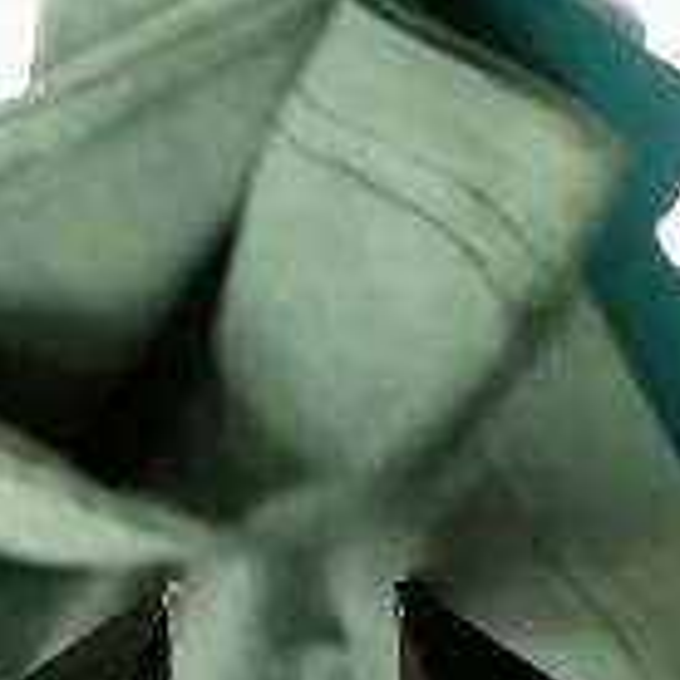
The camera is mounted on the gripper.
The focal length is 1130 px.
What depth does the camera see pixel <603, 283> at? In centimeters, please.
roughly 14.8 centimeters

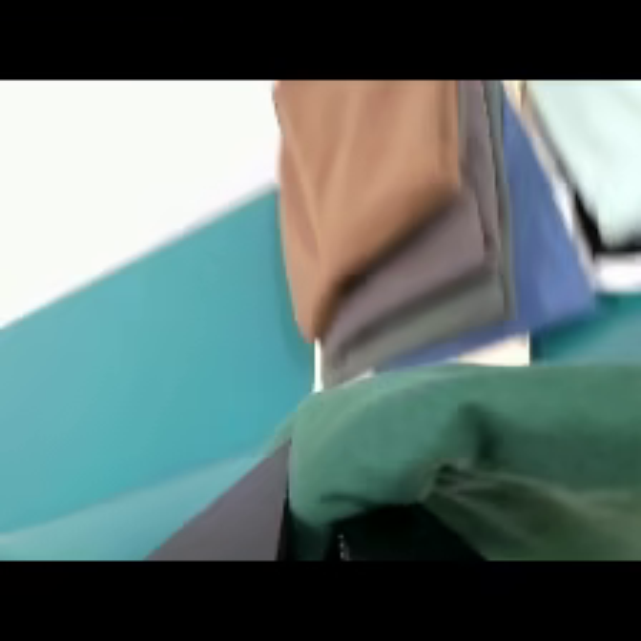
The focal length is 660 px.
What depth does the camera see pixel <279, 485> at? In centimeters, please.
roughly 13.7 centimeters

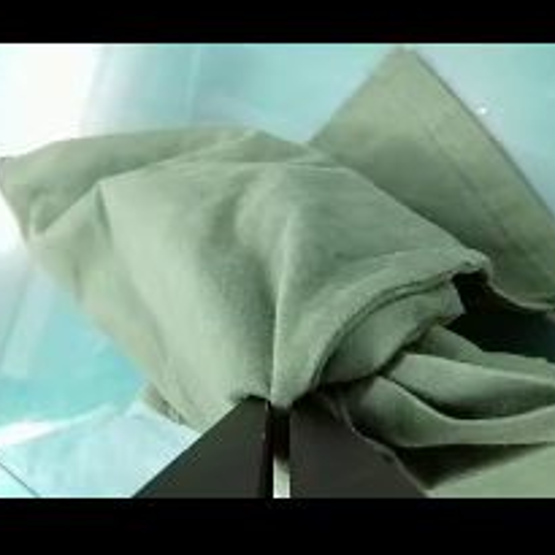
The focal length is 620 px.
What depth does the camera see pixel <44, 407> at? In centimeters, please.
roughly 46.9 centimeters

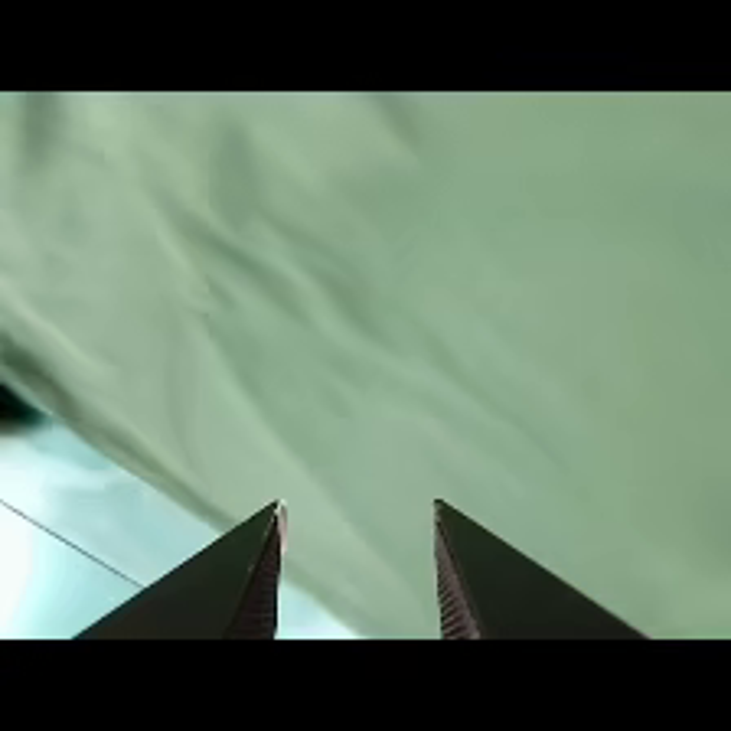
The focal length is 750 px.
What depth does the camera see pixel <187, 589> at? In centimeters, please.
roughly 12.1 centimeters

